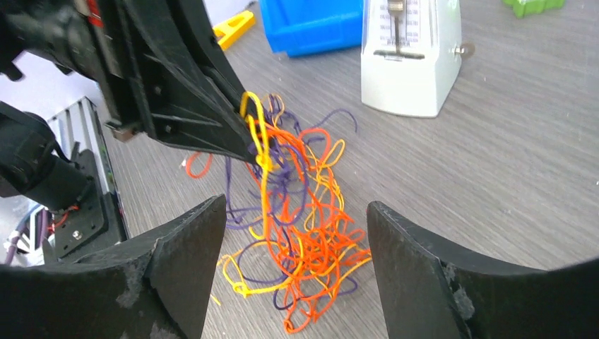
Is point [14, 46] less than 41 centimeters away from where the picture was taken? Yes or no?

Yes.

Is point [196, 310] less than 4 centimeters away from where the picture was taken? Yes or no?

No.

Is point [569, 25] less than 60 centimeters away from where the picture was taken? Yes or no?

Yes.

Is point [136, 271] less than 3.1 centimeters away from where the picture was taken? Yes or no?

No.

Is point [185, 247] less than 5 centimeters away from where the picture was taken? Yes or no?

No.

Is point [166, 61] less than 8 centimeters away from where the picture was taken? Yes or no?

No.

